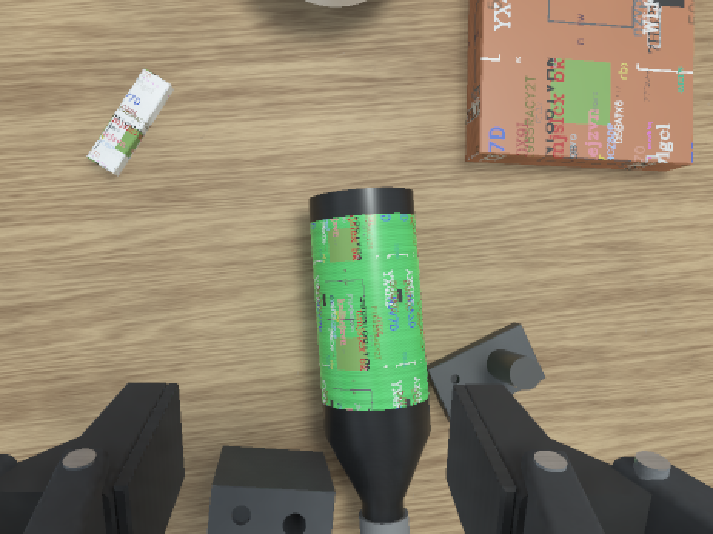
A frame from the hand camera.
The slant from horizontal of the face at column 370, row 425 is 17 degrees.
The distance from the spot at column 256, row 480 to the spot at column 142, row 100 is 0.241 meters.
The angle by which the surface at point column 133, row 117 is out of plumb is 90 degrees.
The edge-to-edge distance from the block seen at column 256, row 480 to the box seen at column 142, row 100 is 0.189 meters.
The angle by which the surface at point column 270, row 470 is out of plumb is 0 degrees.
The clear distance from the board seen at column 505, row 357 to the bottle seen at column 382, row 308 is 0.013 meters.
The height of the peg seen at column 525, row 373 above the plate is 0.036 meters.
